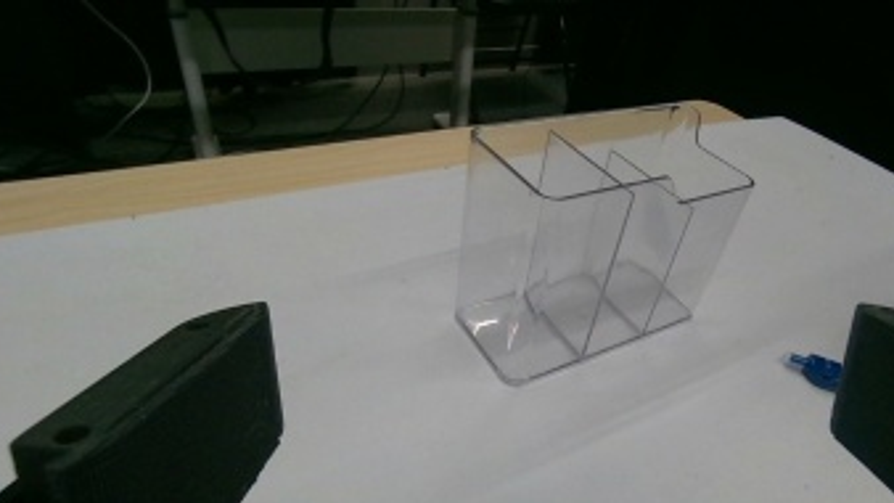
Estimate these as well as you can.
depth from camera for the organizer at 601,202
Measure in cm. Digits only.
21.7
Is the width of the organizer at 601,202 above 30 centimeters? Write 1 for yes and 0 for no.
0
